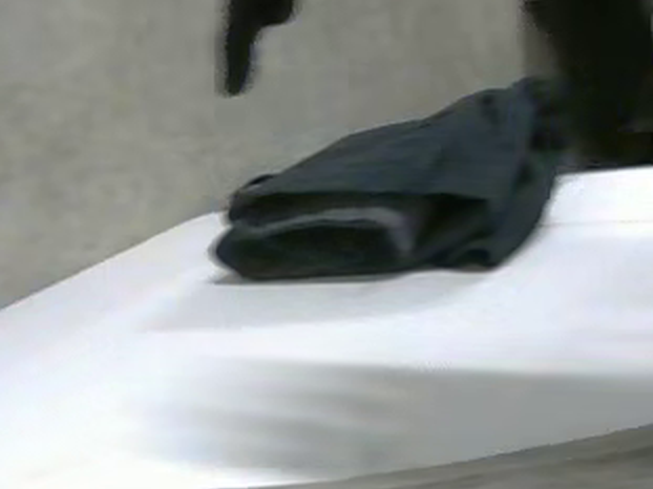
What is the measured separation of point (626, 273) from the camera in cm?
44.7

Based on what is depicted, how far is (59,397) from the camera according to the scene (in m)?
0.482

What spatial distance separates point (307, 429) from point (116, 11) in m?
0.621

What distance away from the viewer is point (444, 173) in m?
0.506

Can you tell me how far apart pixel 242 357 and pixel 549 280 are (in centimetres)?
17.7

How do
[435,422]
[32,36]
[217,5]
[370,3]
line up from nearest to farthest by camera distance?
[435,422], [32,36], [217,5], [370,3]

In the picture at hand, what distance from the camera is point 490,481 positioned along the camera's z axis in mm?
295

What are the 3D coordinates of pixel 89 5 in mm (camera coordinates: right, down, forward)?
(-242, -244, 828)

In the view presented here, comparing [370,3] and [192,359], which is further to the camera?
[370,3]

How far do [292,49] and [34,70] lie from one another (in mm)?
386

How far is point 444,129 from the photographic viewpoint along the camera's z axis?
0.553 m

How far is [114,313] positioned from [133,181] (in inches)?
10.80

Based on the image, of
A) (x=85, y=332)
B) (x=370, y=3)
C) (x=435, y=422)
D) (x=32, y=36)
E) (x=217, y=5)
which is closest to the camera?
(x=435, y=422)

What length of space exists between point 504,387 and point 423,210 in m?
0.173

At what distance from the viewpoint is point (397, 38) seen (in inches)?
49.98

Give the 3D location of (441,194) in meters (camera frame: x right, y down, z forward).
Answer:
(0.070, -0.031, 0.498)

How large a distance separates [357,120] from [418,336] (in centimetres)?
78.3

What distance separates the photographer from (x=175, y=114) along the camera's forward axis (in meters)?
0.914

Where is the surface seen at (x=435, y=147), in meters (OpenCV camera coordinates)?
(0.071, -0.063, 0.532)

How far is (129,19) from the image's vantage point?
34.07 inches

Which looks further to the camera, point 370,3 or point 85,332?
point 370,3

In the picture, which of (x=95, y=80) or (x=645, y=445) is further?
(x=95, y=80)

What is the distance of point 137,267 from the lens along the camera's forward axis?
75.6 cm
